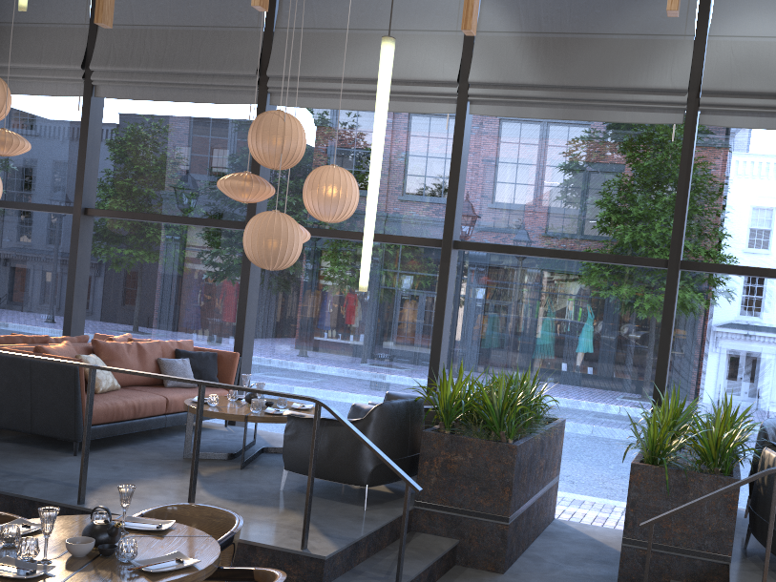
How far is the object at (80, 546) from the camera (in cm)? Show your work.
Opposite edges: (65, 545), (94, 545)
True size ≈ 12.4 cm
Apparent size = 94 − 65 = 29 px
Focal length ≈ 850 px
Depth = focal length × true size / apparent size = 850 × 12.4 / 29 = 363.4 cm
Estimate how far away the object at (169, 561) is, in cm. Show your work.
Opposite edges: (141, 570), (196, 558)
True size ≈ 23.8 cm
Apparent size = √((196 − 141)² + (570 − 558)²) = 56 px
Depth = focal length × true size / apparent size = 850 × 23.8 / 56 = 361.2 cm
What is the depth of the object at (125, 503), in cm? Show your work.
Opposite edges: (124, 483), (124, 535)
True size ≈ 24.6 cm
Apparent size = 535 − 483 = 52 px
Depth = focal length × true size / apparent size = 850 × 24.6 / 52 = 402.1 cm
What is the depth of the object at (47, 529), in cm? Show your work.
Opposite edges: (48, 506), (48, 564)
True size ≈ 24.2 cm
Apparent size = 564 − 506 = 58 px
Depth = focal length × true size / apparent size = 850 × 24.2 / 58 = 354.7 cm
